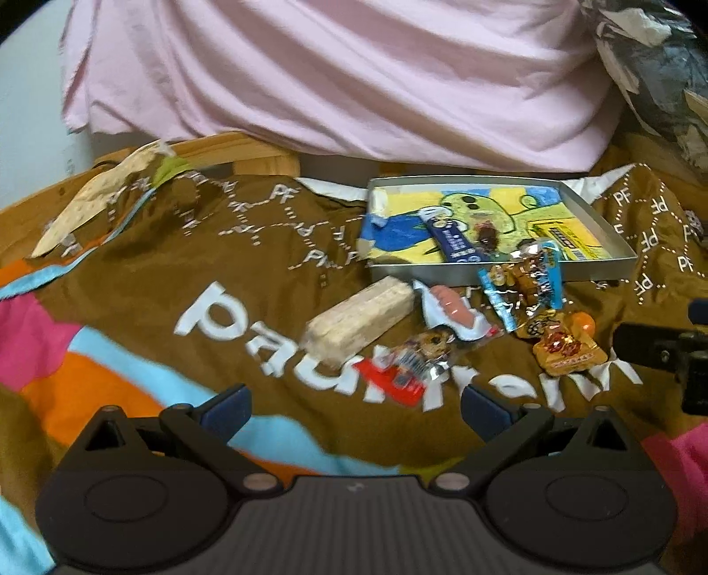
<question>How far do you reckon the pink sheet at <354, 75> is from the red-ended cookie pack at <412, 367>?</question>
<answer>442 mm</answer>
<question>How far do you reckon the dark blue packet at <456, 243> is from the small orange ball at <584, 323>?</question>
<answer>179 mm</answer>
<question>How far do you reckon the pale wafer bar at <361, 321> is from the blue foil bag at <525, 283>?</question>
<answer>176 mm</answer>
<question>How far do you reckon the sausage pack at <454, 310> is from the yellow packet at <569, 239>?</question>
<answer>241 mm</answer>
